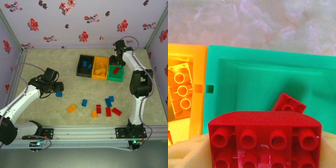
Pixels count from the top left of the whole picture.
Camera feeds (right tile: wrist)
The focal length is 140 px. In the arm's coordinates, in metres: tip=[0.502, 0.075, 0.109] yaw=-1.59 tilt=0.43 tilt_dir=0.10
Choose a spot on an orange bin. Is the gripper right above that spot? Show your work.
Orange bin: pixel (176, 46)
Spot straight below the gripper: (263, 137)
Offset right in the image: about -0.068 m
Offset up in the image: about 0.070 m
Image right, in the arm's axes = (cos(yaw), sin(yaw)) = (cos(-1.59), sin(-1.59)) = (-0.019, -1.000)
Image up, in the arm's axes = (-sin(yaw), cos(yaw)) = (1.000, -0.019)
Move = offset right * image right + offset up * image up = -0.068 * (-0.019, -1.000) + 0.070 * (1.000, -0.019) = (0.071, 0.067) m
Target = tip + move = (0.502, 0.075) + (0.071, 0.067) = (0.573, 0.142) m
Distance to move = sqrt(0.071^2 + 0.067^2) = 0.098 m
Lined up (within 0.02 m)? 0.098 >= 0.02, so no
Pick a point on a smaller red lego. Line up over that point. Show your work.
Smaller red lego: pixel (288, 103)
Spot straight below the gripper: (263, 137)
Offset right in the image: about 0.027 m
Offset up in the image: about 0.013 m
Image right, in the arm's axes = (cos(yaw), sin(yaw)) = (cos(-1.59), sin(-1.59)) = (-0.019, -1.000)
Image up, in the arm's axes = (-sin(yaw), cos(yaw)) = (1.000, -0.019)
Move = offset right * image right + offset up * image up = 0.027 * (-0.019, -1.000) + 0.013 * (1.000, -0.019) = (0.012, -0.027) m
Target = tip + move = (0.502, 0.075) + (0.012, -0.027) = (0.514, 0.048) m
Distance to move = sqrt(0.012^2 + (-0.027)^2) = 0.030 m
Lined up before moving (within 0.02 m)? 0.030 >= 0.02, so no
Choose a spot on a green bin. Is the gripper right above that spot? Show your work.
Green bin: pixel (284, 54)
Spot straight below the gripper: (263, 137)
Offset right in the image: about 0.018 m
Offset up in the image: about 0.059 m
Image right, in the arm's axes = (cos(yaw), sin(yaw)) = (cos(-1.59), sin(-1.59)) = (-0.019, -1.000)
Image up, in the arm's axes = (-sin(yaw), cos(yaw)) = (1.000, -0.019)
Move = offset right * image right + offset up * image up = 0.018 * (-0.019, -1.000) + 0.059 * (1.000, -0.019) = (0.059, -0.019) m
Target = tip + move = (0.502, 0.075) + (0.059, -0.019) = (0.561, 0.056) m
Distance to move = sqrt(0.059^2 + (-0.019)^2) = 0.062 m
Lined up (within 0.02 m)? 0.062 >= 0.02, so no
